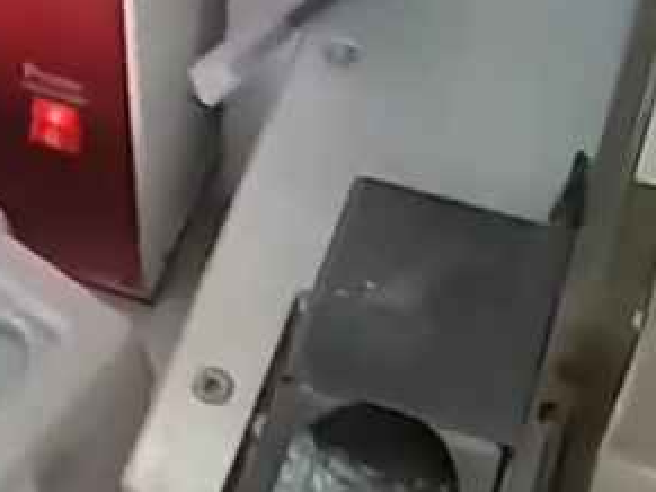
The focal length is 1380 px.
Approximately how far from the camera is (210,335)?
390 millimetres

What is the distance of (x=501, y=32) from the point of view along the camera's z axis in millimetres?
463

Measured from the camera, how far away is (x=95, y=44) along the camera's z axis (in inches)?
16.93

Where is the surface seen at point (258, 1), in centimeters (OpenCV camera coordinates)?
(-2.3, -7.8, 44.5)

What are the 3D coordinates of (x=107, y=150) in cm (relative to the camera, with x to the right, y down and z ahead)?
(-7.7, -3.4, 48.1)

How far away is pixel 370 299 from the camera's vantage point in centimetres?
32.4

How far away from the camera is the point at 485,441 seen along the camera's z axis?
1.014 feet

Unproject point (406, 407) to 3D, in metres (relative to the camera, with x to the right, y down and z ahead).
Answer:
(0.017, 0.036, 0.309)

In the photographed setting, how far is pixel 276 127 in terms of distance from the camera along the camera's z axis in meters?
0.431

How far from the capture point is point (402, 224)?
338 mm

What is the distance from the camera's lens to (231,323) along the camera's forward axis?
15.50 inches

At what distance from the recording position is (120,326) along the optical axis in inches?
16.45
